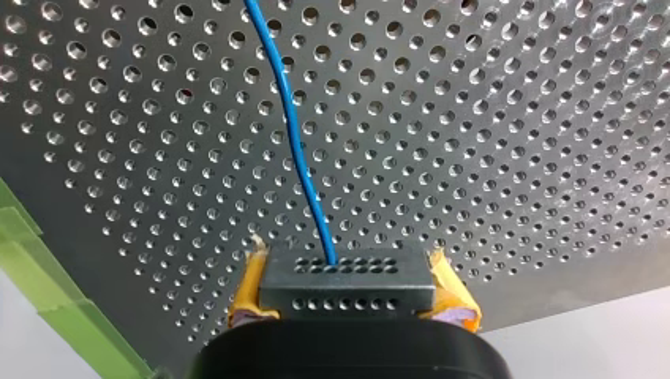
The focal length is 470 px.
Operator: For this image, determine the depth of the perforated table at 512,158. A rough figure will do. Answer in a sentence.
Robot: From the viewpoint of this photo, the perforated table at 512,158 is 309 millimeters away.
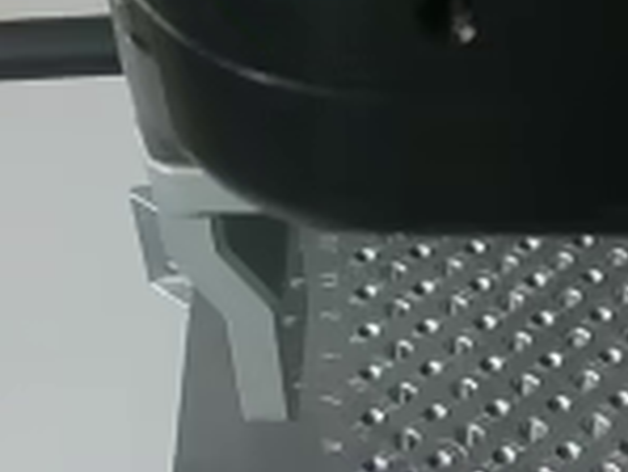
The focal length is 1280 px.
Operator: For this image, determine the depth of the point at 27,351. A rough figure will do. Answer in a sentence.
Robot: From the viewpoint of this photo, the point at 27,351 is 479 millimeters away.
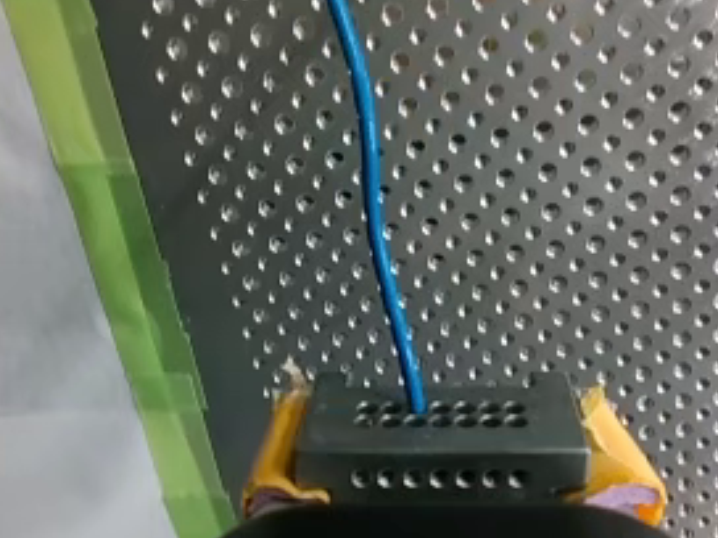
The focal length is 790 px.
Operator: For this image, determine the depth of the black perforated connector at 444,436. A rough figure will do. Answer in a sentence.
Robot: From the viewpoint of this photo, the black perforated connector at 444,436 is 111 millimeters away.
